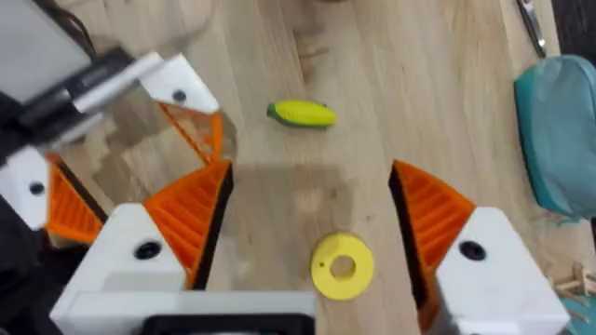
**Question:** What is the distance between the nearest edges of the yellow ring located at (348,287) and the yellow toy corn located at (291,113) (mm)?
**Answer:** 146

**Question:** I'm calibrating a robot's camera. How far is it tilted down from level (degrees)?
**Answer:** 81

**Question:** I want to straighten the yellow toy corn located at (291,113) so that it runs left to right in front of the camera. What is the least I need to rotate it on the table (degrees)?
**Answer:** 3

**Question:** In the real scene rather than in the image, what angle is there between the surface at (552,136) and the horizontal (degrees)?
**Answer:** 63

